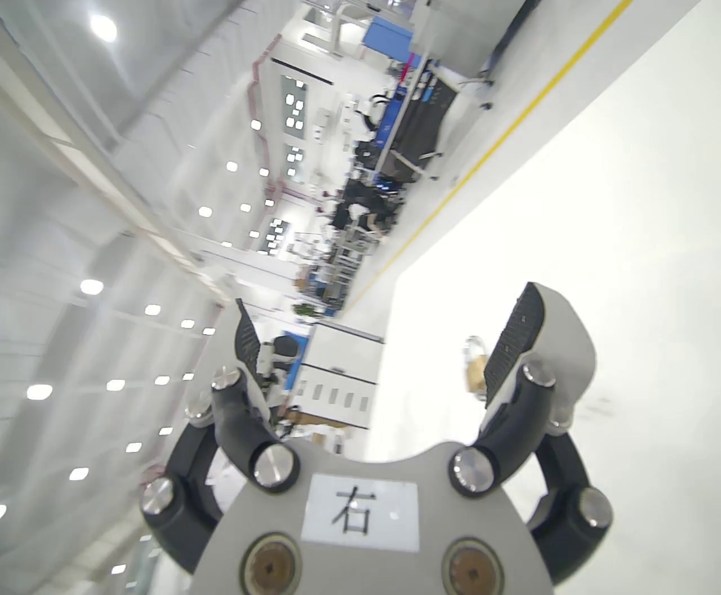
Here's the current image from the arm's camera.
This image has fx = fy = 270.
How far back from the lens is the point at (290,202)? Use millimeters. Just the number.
6329
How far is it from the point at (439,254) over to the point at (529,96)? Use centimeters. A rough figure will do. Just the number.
190
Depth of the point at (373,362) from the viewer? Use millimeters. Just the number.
2369
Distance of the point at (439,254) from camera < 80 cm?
Yes
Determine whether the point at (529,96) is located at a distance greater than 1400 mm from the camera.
Yes
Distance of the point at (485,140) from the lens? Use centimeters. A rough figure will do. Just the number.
224
